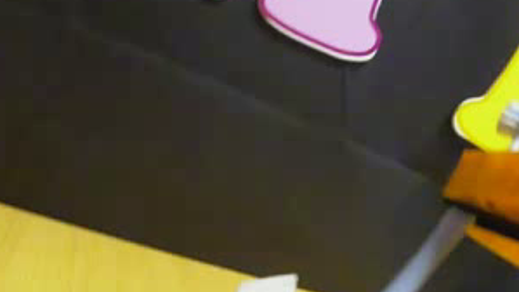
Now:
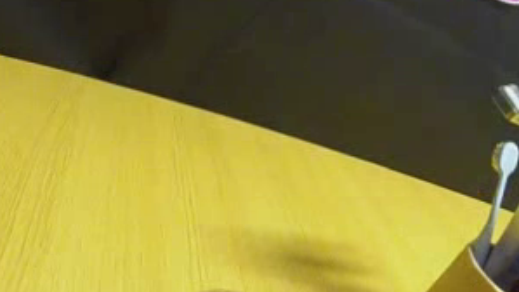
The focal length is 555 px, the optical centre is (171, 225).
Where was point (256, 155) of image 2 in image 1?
[41, 249]
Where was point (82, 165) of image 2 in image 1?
out of view
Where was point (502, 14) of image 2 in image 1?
[346, 75]
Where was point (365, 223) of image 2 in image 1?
out of view
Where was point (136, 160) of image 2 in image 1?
out of view
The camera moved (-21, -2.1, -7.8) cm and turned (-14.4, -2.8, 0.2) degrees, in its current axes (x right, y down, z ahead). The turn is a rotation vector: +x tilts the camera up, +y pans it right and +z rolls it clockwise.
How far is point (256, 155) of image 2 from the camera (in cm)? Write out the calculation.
Match in image 1: (41, 249)
Lens distortion: too large to triangulate
Depth by eye ≈ 65.2 cm
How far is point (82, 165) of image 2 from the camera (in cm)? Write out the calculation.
Match in image 1: out of view, so can't triangulate
Depth by eye ≈ 49.2 cm
